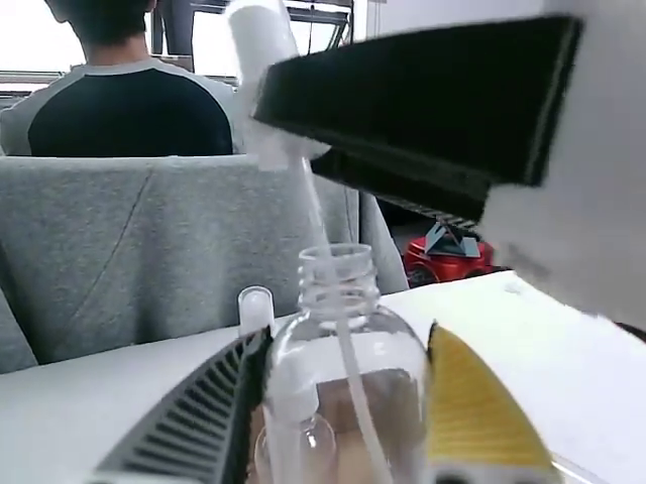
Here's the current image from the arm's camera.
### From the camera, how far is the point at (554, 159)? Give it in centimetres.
Somewhere near 7.0 centimetres.

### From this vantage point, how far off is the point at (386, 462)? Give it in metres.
Approximately 0.103 metres.

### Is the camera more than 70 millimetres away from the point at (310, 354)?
yes

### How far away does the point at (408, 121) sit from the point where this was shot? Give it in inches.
About 3.3 inches from the camera.

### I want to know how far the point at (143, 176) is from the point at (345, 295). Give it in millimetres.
About 399 millimetres, straight-line.

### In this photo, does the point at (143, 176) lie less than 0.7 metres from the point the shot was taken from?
yes

